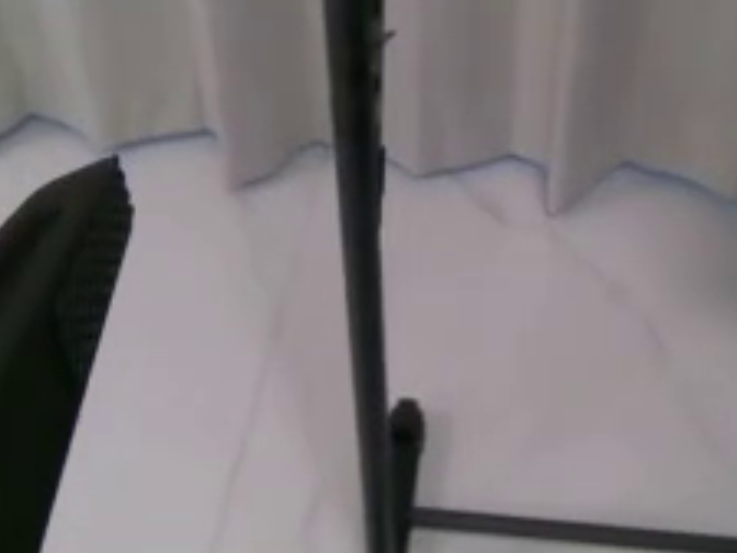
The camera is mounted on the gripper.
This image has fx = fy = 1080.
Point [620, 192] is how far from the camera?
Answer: Looking through the camera, point [620, 192] is about 142 cm away.
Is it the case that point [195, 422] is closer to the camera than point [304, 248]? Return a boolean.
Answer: True
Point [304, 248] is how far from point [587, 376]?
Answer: As the crow flies, point [587, 376] to point [304, 248] is 39 cm.
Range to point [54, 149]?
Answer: Measured from the camera, point [54, 149] is 149 cm away.
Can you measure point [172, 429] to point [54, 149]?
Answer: distance from point [172, 429] to point [54, 149] is roughly 51 cm
